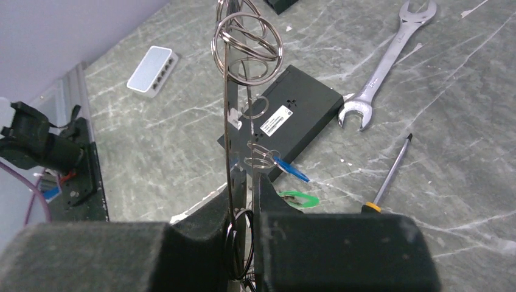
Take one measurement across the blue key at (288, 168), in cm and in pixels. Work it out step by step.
Real span ≈ 5.3 cm
Opposite edges: (274, 160), (309, 181)
Apparent span = √((309 − 274)² + (181 − 160)²) = 41 px
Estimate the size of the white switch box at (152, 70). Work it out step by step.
Real span ≈ 10.7 cm
Opposite edges: (138, 93), (168, 48)
Apparent span = √((168 − 138)² + (93 − 48)²) = 54 px
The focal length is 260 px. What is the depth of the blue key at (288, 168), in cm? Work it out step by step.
Distance = focal length × real span ÷ apparent span = 260 × 5.3 ÷ 41 = 33.6 cm
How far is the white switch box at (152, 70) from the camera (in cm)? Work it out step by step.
Distance = focal length × real span ÷ apparent span = 260 × 10.7 ÷ 54 = 51.5 cm
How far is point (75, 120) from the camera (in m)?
0.57
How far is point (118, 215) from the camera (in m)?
0.44
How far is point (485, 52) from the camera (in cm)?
32.2
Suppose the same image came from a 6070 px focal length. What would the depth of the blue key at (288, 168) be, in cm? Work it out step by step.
Distance = focal length × real span ÷ apparent span = 6070 × 5.3 ÷ 41 = 784.7 cm
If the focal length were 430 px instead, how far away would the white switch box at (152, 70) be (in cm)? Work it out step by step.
Distance = focal length × real span ÷ apparent span = 430 × 10.7 ÷ 54 = 85.2 cm
